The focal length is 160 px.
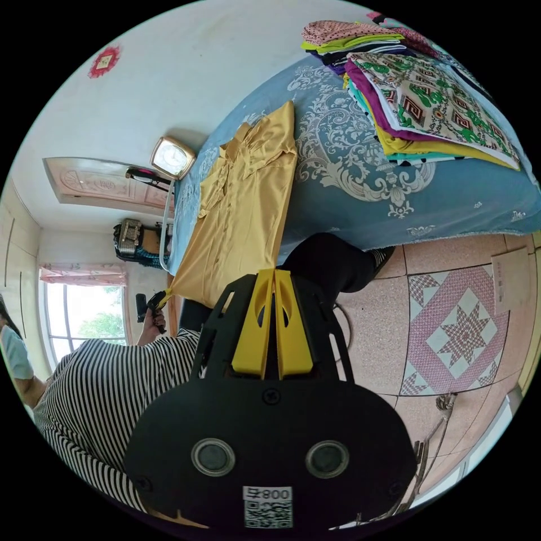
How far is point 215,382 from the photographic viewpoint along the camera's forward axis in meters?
0.048

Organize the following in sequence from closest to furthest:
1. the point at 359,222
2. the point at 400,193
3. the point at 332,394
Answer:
the point at 332,394 < the point at 400,193 < the point at 359,222

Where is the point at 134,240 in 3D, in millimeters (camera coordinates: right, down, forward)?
(-2609, -653, 2248)

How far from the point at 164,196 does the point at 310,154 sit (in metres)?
2.589

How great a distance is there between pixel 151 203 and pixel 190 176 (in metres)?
1.654

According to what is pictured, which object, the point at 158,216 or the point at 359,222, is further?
the point at 158,216

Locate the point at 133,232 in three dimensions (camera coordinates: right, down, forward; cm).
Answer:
(-264.1, -80.4, 222.2)

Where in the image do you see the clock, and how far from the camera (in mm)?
[171,158], 1159 mm

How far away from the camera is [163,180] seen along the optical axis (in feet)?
4.794

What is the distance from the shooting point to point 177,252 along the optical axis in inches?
48.23

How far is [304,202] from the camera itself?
15.95 inches

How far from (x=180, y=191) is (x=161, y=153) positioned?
0.488m

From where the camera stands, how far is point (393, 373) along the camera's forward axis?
0.696 m

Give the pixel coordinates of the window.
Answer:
(84, 307)

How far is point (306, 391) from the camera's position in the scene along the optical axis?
0.046 meters

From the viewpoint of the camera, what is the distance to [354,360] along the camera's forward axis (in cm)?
88.4

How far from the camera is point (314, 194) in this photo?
38.0 centimetres

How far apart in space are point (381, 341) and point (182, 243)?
160.3 centimetres

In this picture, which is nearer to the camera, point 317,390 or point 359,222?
point 317,390
